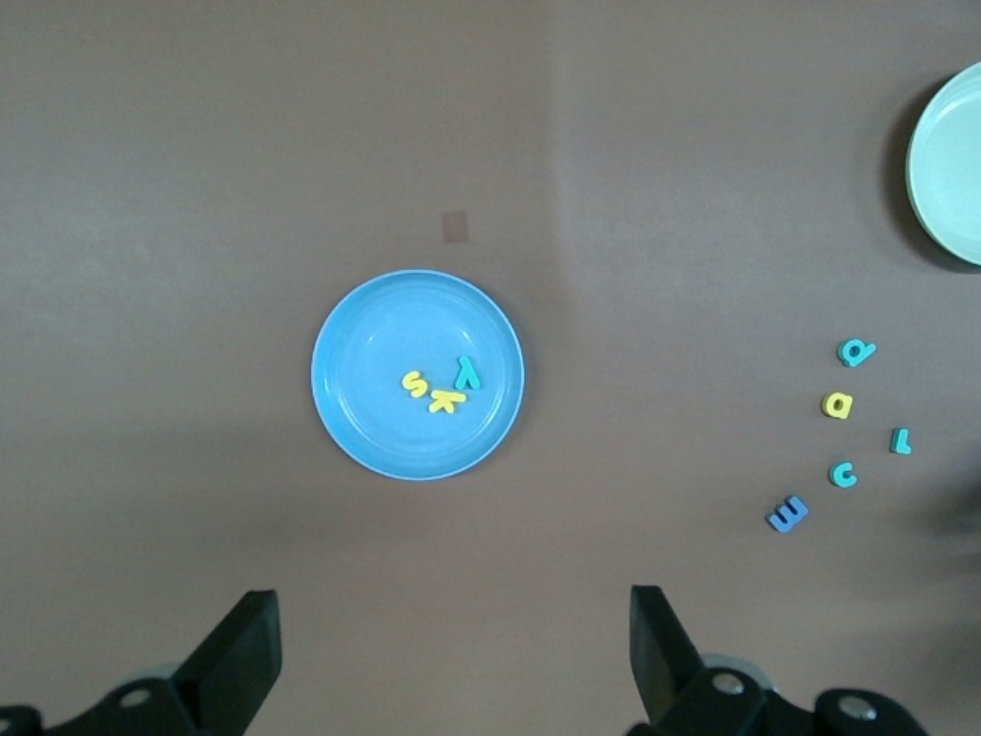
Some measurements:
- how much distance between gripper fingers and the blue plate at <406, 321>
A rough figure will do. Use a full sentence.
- From the fingertips, the distance to the blue plate at <406, 321> comes to 426 mm.
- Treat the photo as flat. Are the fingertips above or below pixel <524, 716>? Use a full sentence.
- In the photo, the fingertips are above pixel <524, 716>.
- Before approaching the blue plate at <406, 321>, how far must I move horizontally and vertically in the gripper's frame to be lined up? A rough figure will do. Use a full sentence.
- It's 75 mm to the left and 77 mm up in the gripper's frame.
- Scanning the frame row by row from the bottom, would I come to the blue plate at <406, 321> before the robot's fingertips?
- No.
